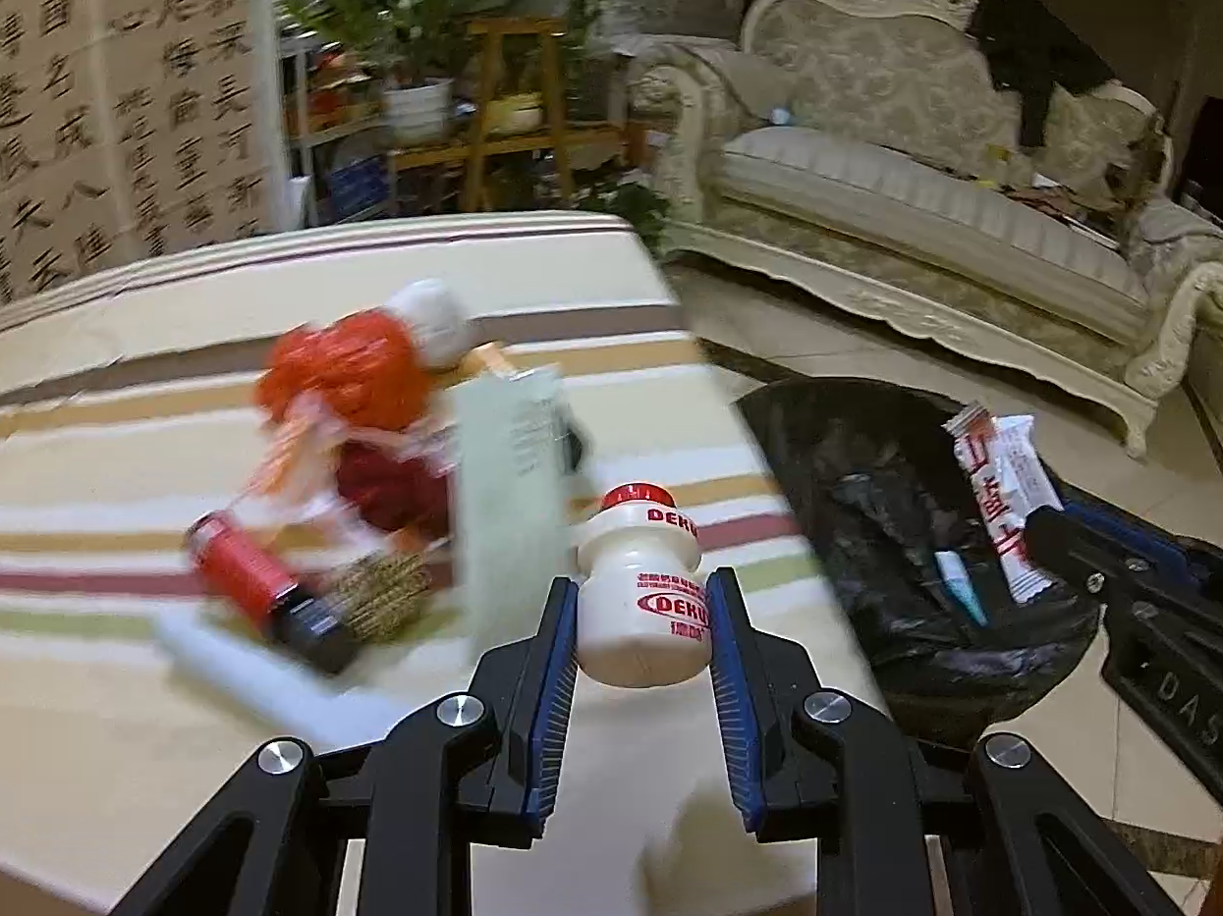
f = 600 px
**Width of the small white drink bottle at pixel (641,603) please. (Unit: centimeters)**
Roughly 2.4 centimeters.

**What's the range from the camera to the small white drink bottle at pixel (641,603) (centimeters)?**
10.8 centimeters from the camera.

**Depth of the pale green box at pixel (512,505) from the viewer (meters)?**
The camera is 0.170 meters from the pale green box at pixel (512,505).

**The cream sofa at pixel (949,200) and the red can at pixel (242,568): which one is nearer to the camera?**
It looks like the red can is nearer.

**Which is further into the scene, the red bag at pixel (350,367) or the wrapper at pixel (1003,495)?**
The red bag lies farther out.

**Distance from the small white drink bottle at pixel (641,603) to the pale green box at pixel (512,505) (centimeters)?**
7.2 centimeters

